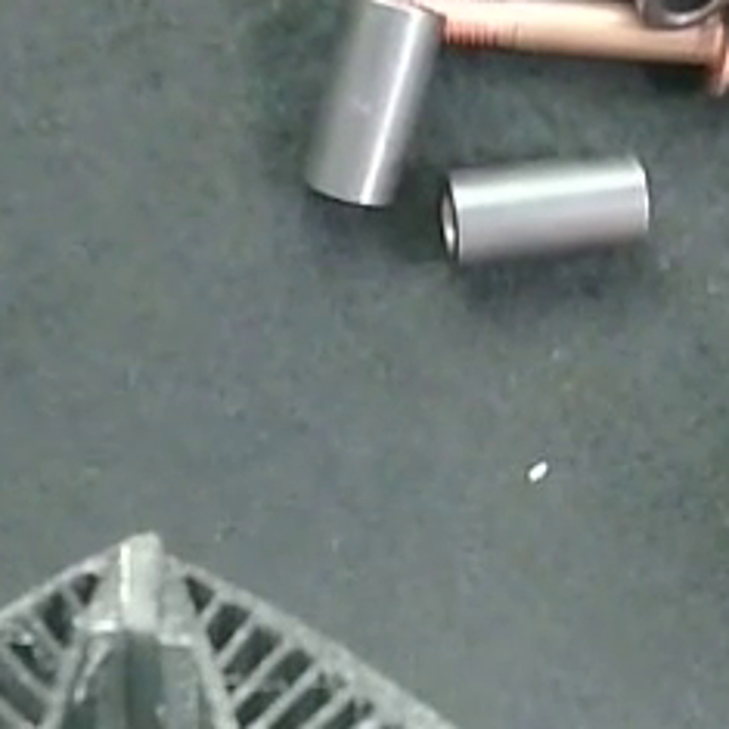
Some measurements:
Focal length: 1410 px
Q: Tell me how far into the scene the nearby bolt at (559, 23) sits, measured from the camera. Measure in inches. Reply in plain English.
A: In this image, the depth of the nearby bolt at (559, 23) is roughly 9.6 inches.
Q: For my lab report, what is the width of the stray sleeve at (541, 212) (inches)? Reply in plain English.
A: Width-wise, the stray sleeve at (541, 212) comes in at 0.6 inches.
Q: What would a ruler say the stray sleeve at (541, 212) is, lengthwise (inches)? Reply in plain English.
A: In the real world, the longest dimension of the stray sleeve at (541, 212) is about 1.4 inches.
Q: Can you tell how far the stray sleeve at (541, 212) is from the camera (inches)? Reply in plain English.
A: The camera is separated from the stray sleeve at (541, 212) by 9.6 inches.
